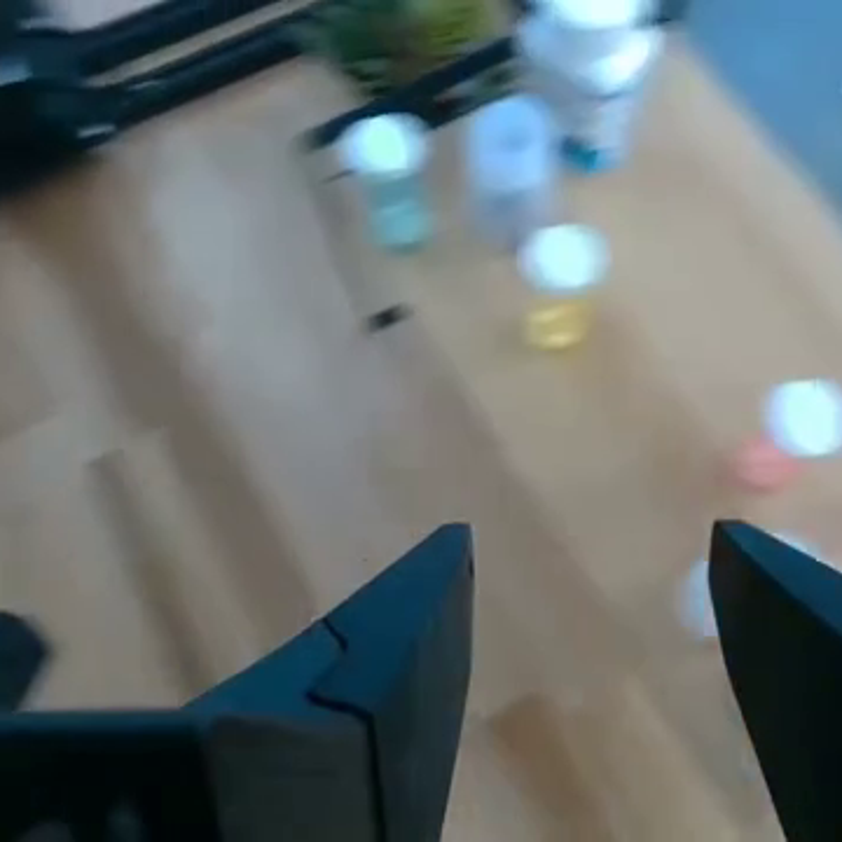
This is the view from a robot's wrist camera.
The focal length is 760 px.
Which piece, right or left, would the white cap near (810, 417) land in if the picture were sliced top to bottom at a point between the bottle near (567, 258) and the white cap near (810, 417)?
Right.
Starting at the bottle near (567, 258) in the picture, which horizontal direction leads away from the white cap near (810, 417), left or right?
Left.
